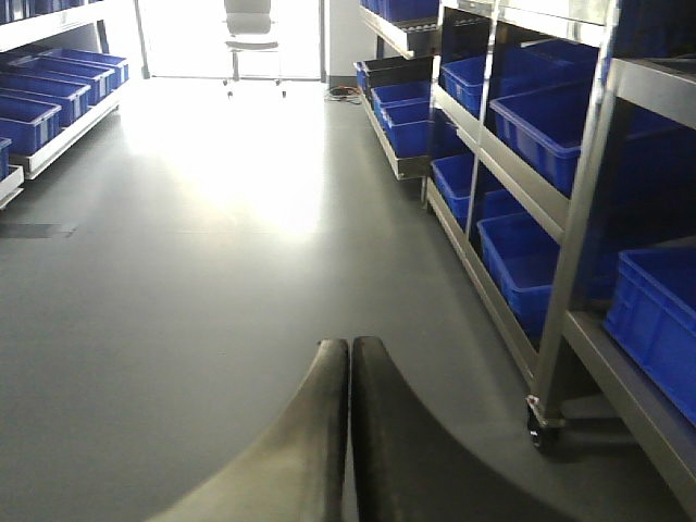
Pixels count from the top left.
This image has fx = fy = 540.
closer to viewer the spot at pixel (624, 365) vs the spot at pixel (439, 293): the spot at pixel (624, 365)
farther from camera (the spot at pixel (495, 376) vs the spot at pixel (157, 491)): the spot at pixel (495, 376)
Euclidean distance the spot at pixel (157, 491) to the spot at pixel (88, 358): 54 cm
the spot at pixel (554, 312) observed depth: 115 cm
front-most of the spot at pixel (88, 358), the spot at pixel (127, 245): the spot at pixel (88, 358)
